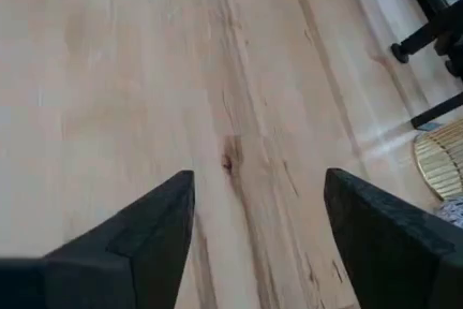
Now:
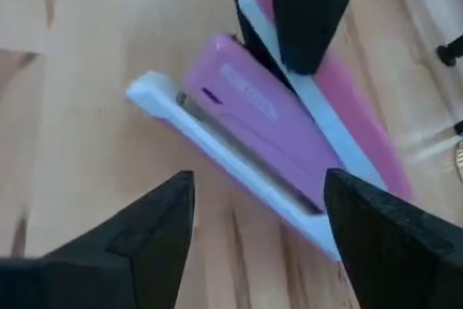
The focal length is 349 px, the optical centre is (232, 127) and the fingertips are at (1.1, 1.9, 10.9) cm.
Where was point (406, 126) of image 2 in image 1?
[368, 120]
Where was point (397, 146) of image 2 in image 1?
[360, 140]
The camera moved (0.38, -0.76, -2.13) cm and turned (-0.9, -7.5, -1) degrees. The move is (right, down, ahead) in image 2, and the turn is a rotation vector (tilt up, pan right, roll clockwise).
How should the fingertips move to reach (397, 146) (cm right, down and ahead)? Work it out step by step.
Match in image 1: (360, 140)
Lens distortion: small
Without the rotation = (360, 140) rotated by (0.9, 7.5, 1) degrees = (414, 138)
Parallax in x = 414 - 397 = 17 px
Pixels from centre = 414 - 232 = 182 px
Depth = (focal length · move right - pixels from centre · move ahead) / parallax = (349 · 0.38 - 182 · (-2.13)) / 17 = (132.62 - (-387.66)) / 17 = 520.28 / 17 = 30.6 cm
Right of the camera = (x - centre x) · depth / focal length = (397 - 232) · 30.6 / 349 = 14.5 cm
Down from the camera = (y - centre y) · depth / focal length = (146 - 127) · 30.6 / 349 = 1.7 cm
Offset = (right, down, depth) - fingertips = (14.5, 1.7, 30.6) - (1.1, 1.9, 10.9) = (13.4, -0.2, 19.7) cm
Between the fingers? no
